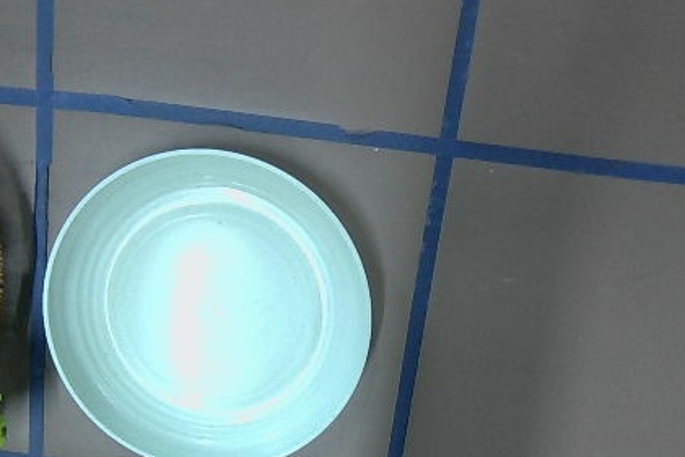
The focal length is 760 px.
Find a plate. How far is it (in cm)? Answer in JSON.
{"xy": [209, 309], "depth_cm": 47.1}
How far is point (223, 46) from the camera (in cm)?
43.6
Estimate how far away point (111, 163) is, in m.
0.46
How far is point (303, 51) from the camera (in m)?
0.43
